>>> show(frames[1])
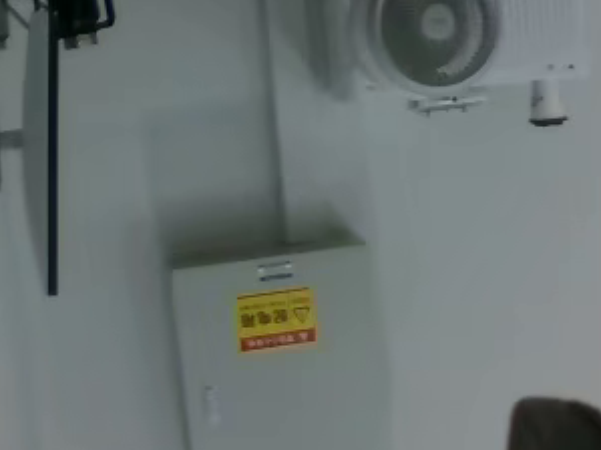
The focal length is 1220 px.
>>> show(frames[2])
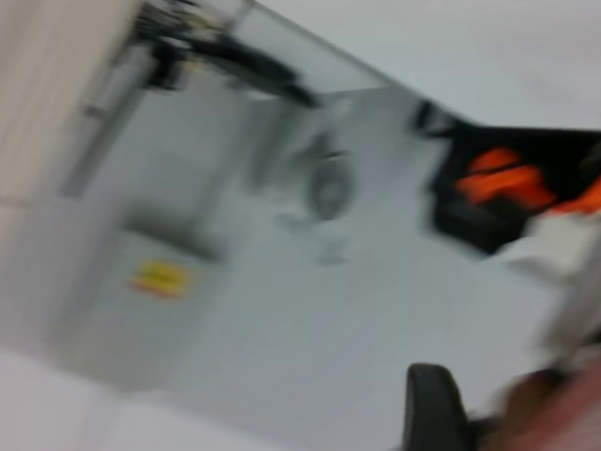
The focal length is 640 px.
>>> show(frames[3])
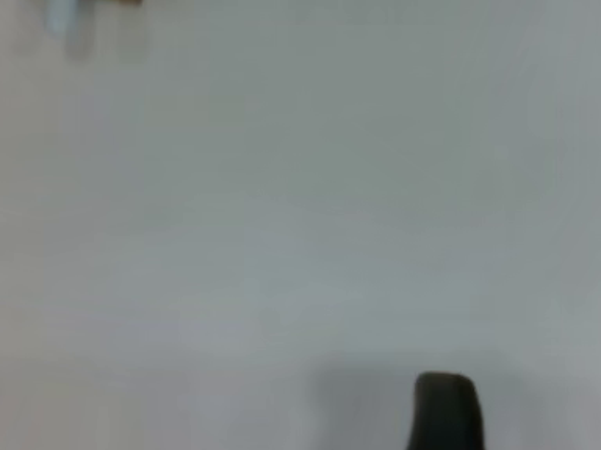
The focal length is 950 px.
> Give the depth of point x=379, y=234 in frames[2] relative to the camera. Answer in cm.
348
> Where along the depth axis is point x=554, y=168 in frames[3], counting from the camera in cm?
48
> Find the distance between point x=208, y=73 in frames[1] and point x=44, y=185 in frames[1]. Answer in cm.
171
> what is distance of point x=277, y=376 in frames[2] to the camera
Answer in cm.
356
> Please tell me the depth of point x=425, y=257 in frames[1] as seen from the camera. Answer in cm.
350
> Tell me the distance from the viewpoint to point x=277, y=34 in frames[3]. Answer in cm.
49
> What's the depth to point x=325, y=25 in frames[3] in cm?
49
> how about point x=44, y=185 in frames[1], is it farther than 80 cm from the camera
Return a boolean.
true
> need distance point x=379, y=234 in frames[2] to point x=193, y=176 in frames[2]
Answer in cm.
104
